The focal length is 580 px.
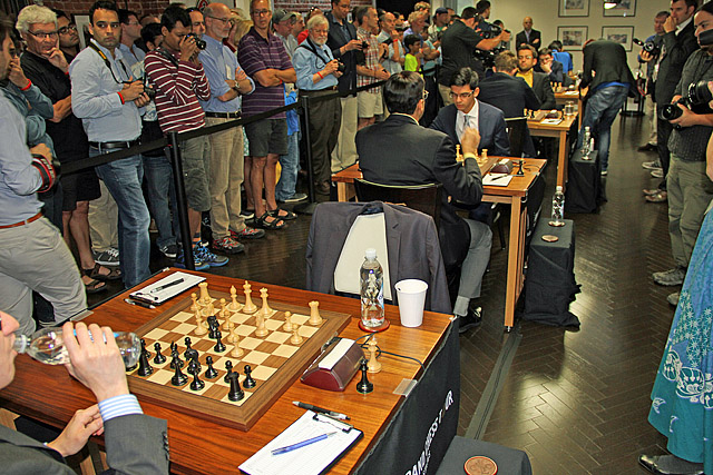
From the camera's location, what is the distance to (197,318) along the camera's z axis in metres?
2.14

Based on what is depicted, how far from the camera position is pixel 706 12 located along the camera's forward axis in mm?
3582

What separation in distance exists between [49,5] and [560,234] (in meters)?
5.54

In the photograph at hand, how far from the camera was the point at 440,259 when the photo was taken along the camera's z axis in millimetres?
2564

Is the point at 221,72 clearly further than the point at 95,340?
Yes

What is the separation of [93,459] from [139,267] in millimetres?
2070

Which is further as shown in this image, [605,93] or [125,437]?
[605,93]

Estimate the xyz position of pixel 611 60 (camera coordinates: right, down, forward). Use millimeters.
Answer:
(2942, -2047, 6656)

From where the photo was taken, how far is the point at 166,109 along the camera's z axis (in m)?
4.54

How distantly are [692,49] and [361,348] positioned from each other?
426cm

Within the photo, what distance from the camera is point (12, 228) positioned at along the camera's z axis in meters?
2.62

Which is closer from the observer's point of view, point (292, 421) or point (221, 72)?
point (292, 421)

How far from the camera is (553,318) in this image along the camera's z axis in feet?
12.7

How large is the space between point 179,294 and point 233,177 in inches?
117

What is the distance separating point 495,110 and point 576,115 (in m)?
2.56

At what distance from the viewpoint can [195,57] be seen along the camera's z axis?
4648 mm

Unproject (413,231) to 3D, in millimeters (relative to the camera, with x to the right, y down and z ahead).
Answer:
(255, -25, 2557)

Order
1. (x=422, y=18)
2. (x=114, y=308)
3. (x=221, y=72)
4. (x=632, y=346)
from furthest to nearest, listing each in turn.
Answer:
(x=422, y=18)
(x=221, y=72)
(x=632, y=346)
(x=114, y=308)

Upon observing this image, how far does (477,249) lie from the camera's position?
12.8 feet

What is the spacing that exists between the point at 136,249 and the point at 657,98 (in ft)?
14.8

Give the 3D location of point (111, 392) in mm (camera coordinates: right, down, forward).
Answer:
(-587, 372, 1384)

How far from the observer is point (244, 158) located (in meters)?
5.93

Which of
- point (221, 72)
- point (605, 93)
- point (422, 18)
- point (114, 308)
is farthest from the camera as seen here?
point (422, 18)
